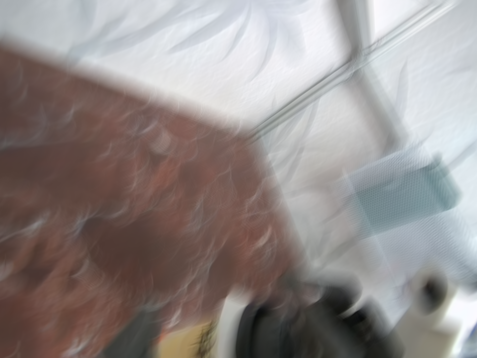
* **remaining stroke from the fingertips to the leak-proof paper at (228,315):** 4 centimeters
